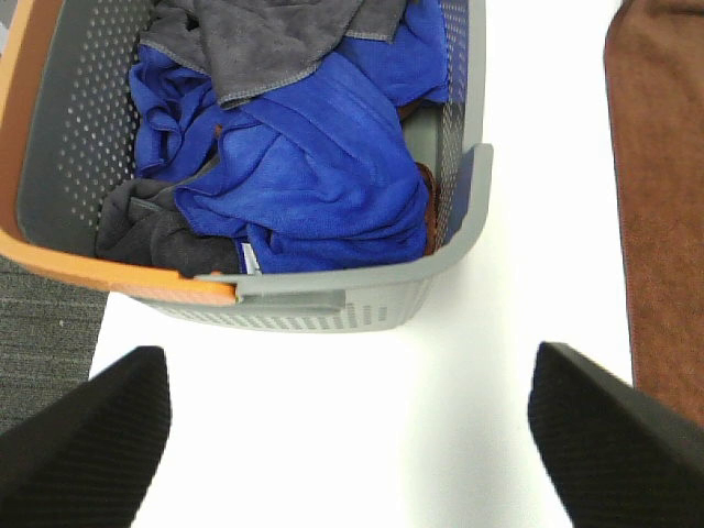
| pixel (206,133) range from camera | 17.2 inches |
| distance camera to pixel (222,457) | 16.2 inches |
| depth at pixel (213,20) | 17.8 inches |
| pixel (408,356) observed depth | 16.9 inches |
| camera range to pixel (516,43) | 20.7 inches |
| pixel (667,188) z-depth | 18.4 inches |
